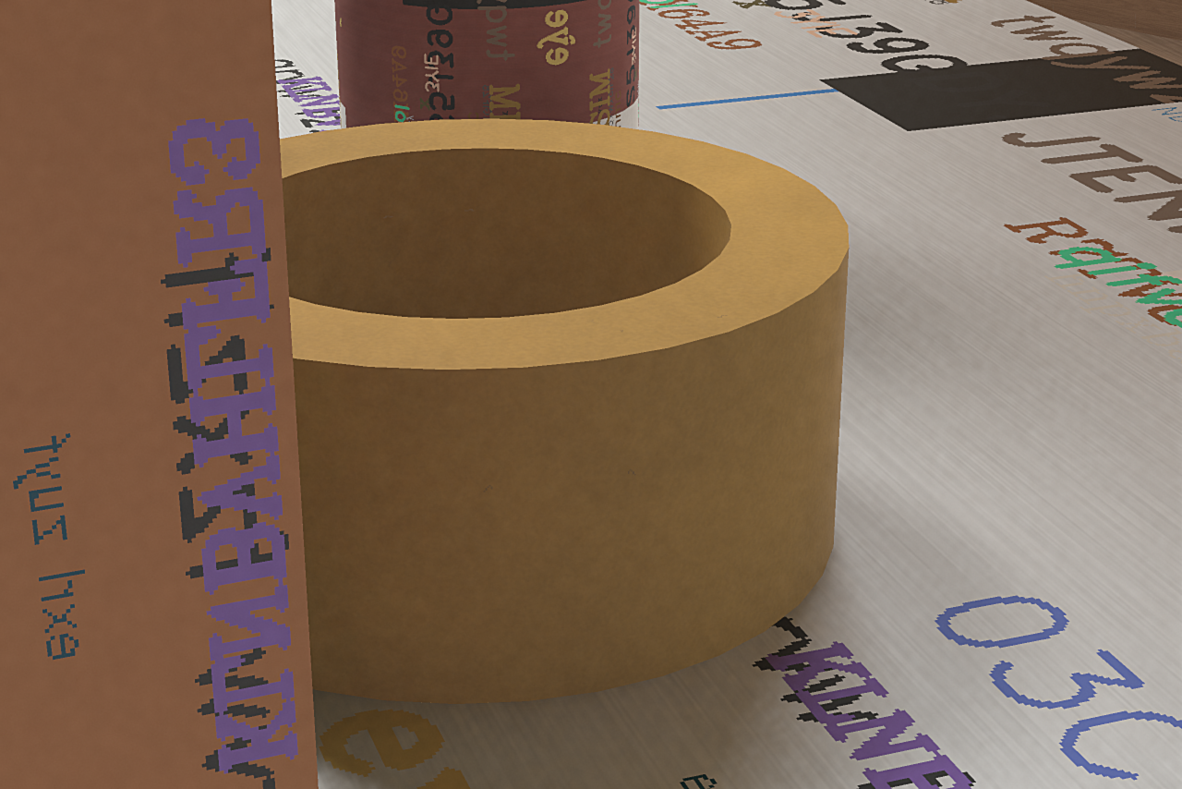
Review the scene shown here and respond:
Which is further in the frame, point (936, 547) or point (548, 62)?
point (548, 62)

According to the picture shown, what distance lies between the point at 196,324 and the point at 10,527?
22 millimetres

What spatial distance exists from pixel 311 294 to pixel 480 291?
3.0 cm

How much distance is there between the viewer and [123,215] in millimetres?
165

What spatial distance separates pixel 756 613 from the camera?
0.297m

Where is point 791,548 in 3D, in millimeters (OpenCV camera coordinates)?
(28, 22, 301)

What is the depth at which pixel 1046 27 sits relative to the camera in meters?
0.623

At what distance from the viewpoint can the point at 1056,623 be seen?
0.992 ft

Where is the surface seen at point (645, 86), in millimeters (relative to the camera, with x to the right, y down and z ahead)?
(15, -81, 563)

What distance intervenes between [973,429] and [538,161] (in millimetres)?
87

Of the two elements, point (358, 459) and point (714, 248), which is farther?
point (714, 248)

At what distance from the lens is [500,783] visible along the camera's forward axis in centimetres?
26.5

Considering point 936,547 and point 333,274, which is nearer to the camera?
point 936,547

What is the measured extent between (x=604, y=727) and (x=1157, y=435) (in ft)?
0.430

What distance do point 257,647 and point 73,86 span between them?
52mm

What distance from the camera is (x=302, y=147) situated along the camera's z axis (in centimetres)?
34.9

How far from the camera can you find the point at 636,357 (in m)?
0.268

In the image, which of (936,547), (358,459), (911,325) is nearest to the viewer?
(358,459)

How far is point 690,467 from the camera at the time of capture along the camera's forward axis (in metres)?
0.279

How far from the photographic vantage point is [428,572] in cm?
27.5

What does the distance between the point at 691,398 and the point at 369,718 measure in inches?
2.34

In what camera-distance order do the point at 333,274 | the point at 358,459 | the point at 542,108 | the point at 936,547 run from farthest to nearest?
the point at 542,108
the point at 333,274
the point at 936,547
the point at 358,459

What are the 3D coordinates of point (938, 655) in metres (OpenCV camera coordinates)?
(0.048, 0.036, 0.294)
